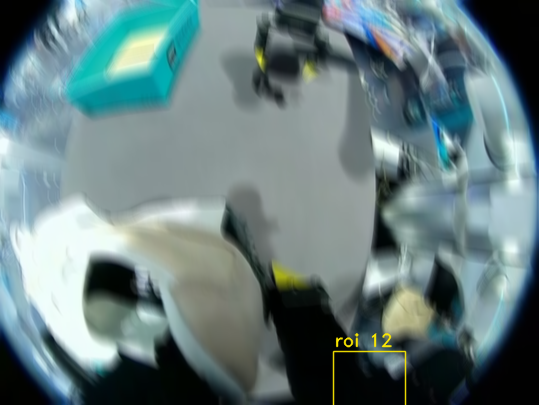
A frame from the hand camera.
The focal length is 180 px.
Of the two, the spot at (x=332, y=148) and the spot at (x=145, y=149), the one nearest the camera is the spot at (x=145, y=149).
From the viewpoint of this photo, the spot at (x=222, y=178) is 37.8 centimetres away.
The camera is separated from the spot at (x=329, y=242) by 42.9 centimetres.
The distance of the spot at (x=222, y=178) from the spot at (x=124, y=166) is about 25.3 centimetres.
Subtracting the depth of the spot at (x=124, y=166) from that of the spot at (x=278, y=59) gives 8.7 centimetres.
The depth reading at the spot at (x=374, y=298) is 130.3 centimetres.
